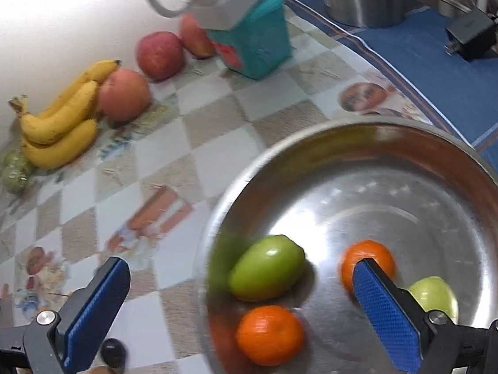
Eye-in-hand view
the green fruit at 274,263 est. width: 0.036 meters
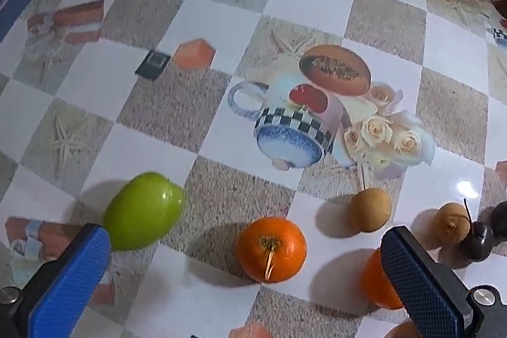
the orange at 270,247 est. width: 0.035 meters
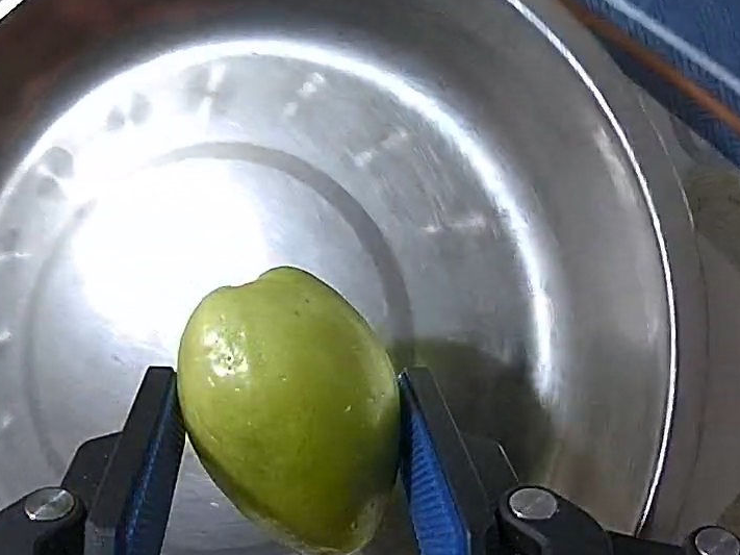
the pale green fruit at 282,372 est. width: 0.037 meters
